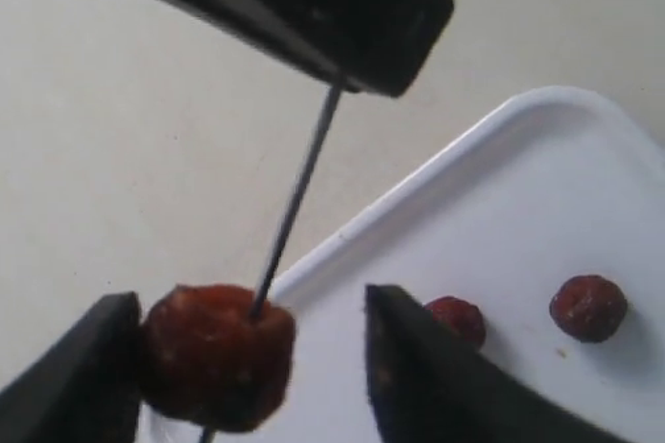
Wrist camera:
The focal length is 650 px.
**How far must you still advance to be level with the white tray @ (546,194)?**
14.2 centimetres.

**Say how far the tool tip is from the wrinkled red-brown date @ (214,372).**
1.3 centimetres.

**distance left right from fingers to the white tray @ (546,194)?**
Right: 12.2 centimetres.

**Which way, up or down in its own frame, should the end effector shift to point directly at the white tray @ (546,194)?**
Down.

